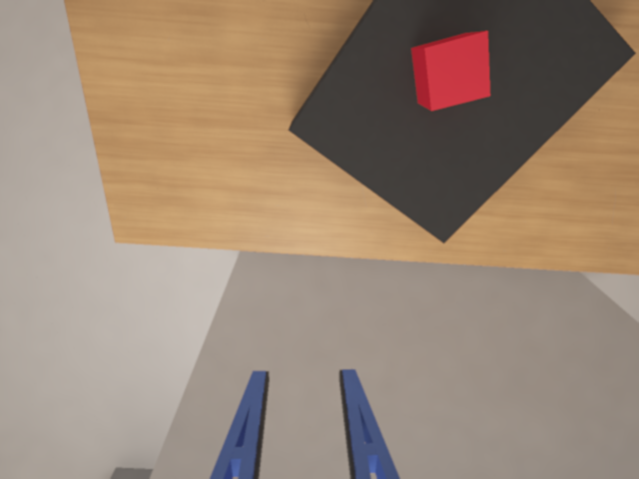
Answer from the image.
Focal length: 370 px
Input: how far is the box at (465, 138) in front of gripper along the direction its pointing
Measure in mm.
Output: 180 millimetres
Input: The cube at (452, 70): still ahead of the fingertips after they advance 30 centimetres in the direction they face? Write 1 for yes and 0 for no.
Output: 0
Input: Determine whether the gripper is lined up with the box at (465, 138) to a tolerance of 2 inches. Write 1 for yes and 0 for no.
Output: 0
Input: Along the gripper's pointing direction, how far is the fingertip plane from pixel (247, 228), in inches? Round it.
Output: 9 inches
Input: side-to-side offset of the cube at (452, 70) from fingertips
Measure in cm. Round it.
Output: Right by 9 centimetres
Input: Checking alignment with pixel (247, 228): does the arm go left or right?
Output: Left
